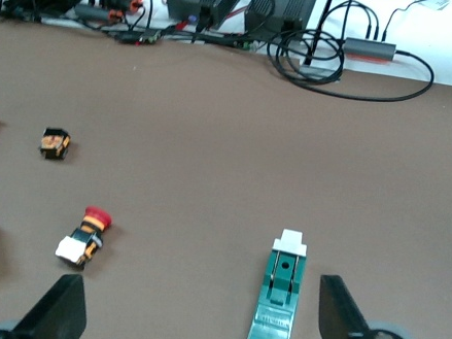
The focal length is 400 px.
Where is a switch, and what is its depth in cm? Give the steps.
Position in the image: (276, 307)
Endpoints: (260, 292), (297, 299)
Span in the image = sqrt((297 - 260)^2 + (299 - 292)^2) = 38 px
True span: about 4.2 cm
Depth = focal length * true span / span in the image = 400 * 4.2 / 38 = 44.2 cm
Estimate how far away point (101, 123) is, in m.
0.68
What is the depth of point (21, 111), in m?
0.71
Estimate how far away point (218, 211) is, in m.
0.56
